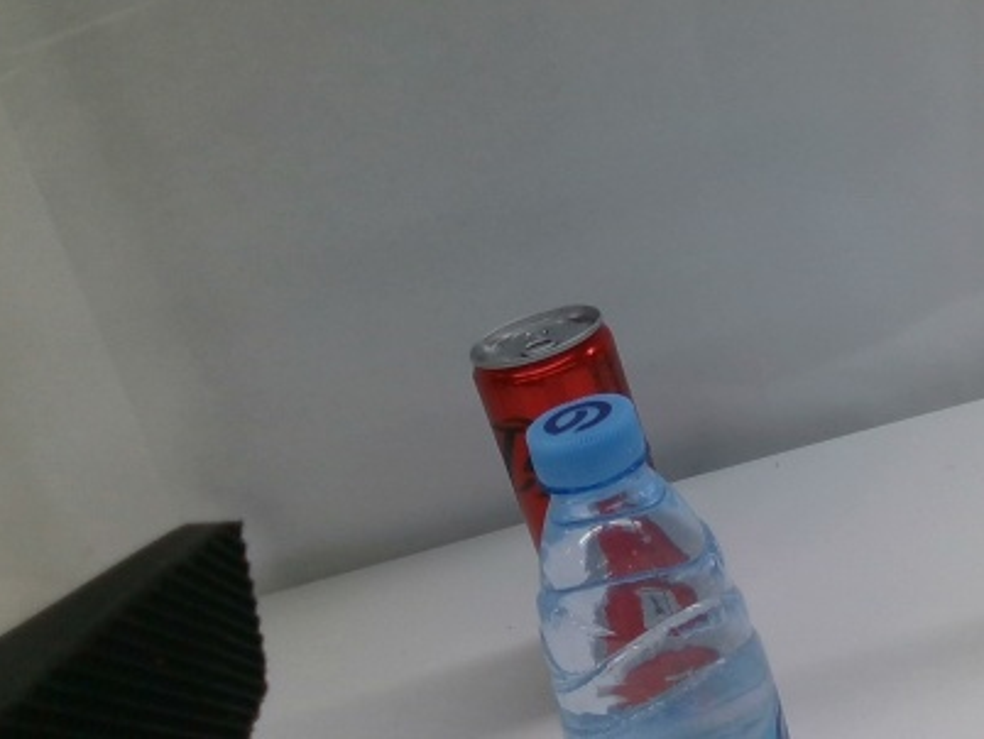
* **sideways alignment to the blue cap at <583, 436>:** 0.03 m to the left.
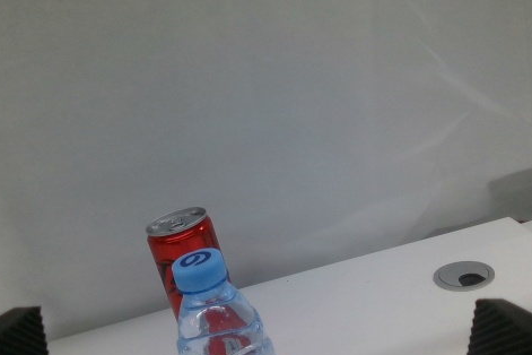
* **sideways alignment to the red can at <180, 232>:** 0.06 m to the left.
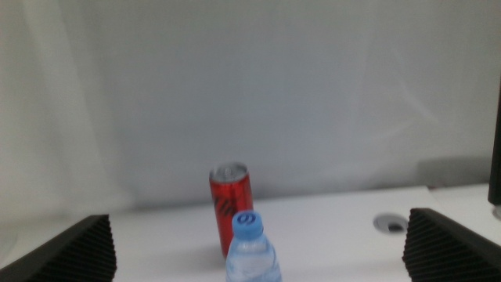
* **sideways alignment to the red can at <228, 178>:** 0.03 m to the left.
